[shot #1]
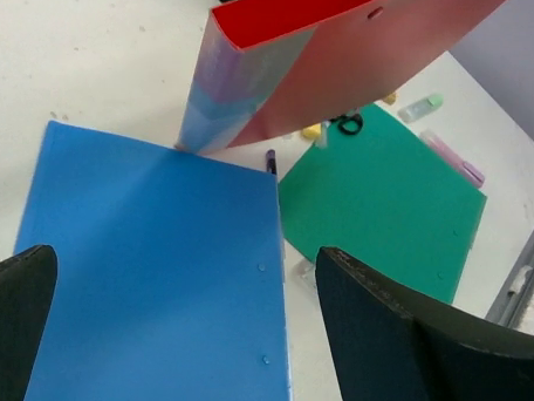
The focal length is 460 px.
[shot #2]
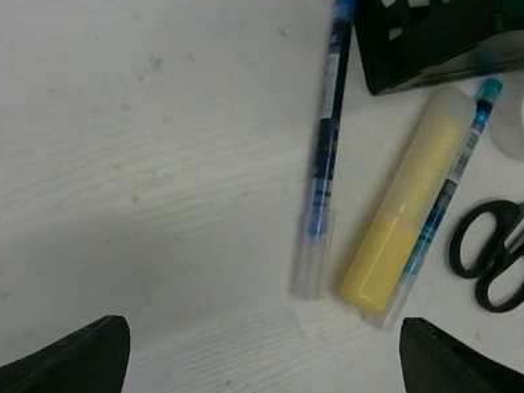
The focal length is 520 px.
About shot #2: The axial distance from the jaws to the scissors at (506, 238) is 104 millimetres.
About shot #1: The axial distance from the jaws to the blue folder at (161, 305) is 100 millimetres.
